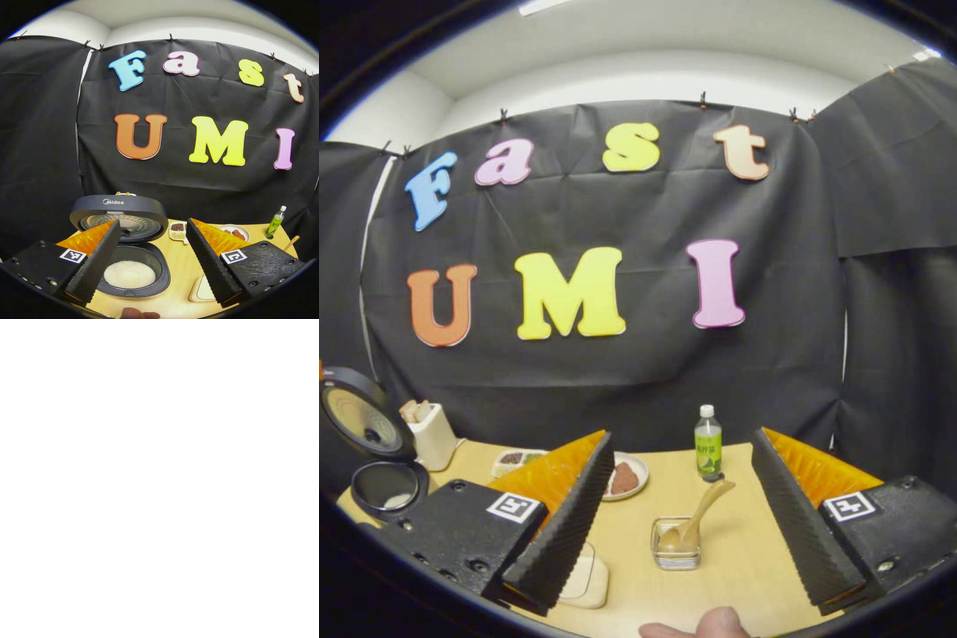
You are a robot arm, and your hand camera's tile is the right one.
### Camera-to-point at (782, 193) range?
33.2 inches.

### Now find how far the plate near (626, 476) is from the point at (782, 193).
44.7 inches.

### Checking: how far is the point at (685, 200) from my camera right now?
34.8 inches.

